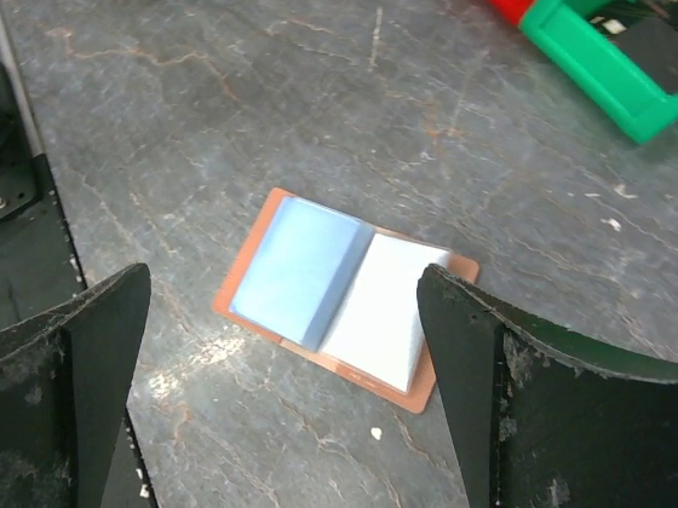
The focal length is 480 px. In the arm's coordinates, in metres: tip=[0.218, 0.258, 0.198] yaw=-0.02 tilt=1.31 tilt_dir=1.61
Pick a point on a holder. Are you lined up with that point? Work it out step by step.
Holder: pixel (304, 271)
Going straight down, the gripper lands at: (345, 354)
Offset right in the picture ≈ -0.025 m
Offset up in the picture ≈ 0.058 m
Picture right, in the arm's axes = (cos(yaw), sin(yaw)) = (cos(-0.02), sin(-0.02)) = (1.000, -0.020)
Picture up, in the arm's axes = (-sin(yaw), cos(yaw)) = (0.020, 1.000)
Move = offset right × picture right + offset up × picture up = -0.025 × (1.000, -0.020) + 0.058 × (0.020, 1.000) = (-0.024, 0.059) m
Target = tip + move = (0.218, 0.258) + (-0.024, 0.059) = (0.194, 0.317) m
Length of the move = √((-0.024)² + 0.059²) = 0.064 m
Lined up (within 0.02 m)? 0.064 ≥ 0.02, so no
